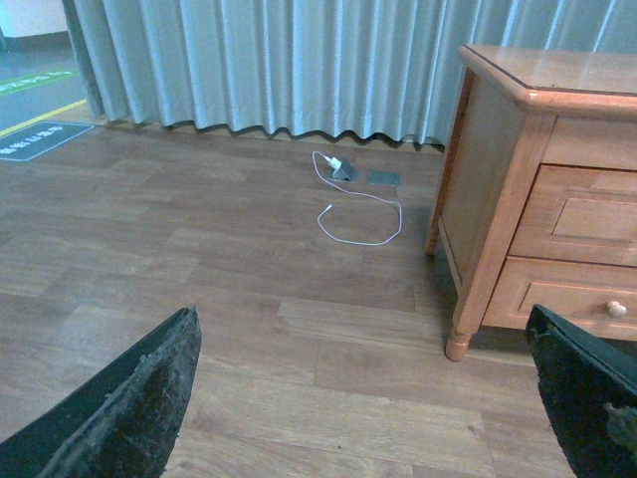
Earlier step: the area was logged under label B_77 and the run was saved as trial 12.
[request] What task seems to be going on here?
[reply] Unclear; the gripper isn't holding anything visible.
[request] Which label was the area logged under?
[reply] B_77
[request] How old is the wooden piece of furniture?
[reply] Can't tell from the photo.
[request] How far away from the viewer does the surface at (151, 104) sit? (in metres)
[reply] 1.80
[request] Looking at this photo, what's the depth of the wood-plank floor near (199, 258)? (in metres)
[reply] 1.03
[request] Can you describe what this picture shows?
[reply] A wood-look floor with a white cable plugged in near a pale blue curtain, a wooden cabinet with drawers on the right, and dark gripper fingers at the bottom corners.
